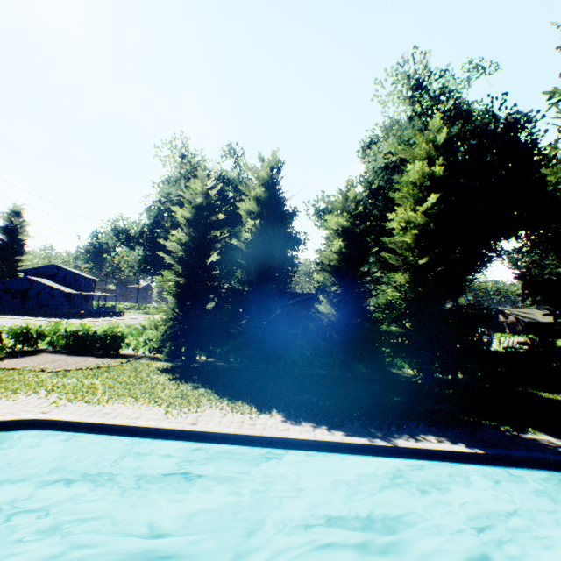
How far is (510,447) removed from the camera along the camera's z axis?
9000 mm

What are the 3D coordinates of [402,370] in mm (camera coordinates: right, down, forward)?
(8324, 6116, 19094)

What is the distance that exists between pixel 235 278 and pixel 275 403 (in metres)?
7.58

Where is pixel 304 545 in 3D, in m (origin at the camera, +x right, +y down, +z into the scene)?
(0.66, 7.26, 7.68)

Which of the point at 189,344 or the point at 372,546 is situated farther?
the point at 189,344

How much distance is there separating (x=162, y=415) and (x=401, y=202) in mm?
17939

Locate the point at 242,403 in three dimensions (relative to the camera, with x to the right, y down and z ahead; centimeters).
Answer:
(-155, 500, 1140)

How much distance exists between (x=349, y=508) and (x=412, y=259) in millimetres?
13286

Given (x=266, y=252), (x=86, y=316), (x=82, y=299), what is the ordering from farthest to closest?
(x=82, y=299) > (x=86, y=316) > (x=266, y=252)

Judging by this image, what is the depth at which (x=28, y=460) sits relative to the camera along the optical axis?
8.77 metres

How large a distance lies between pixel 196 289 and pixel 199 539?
11544 millimetres

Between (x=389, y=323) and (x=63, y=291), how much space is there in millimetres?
57258

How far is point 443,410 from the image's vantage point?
12141 mm

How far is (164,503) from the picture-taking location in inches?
339

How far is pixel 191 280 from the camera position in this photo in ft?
57.6

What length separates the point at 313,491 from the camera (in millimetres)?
8539

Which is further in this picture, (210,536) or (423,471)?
(423,471)

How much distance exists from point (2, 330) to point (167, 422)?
1551 centimetres

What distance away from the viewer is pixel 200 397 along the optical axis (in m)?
11.7

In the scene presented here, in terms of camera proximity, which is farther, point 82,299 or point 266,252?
point 82,299

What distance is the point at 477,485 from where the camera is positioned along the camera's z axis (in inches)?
332

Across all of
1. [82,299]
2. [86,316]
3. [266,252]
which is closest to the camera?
[266,252]

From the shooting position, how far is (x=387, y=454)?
8.59 m
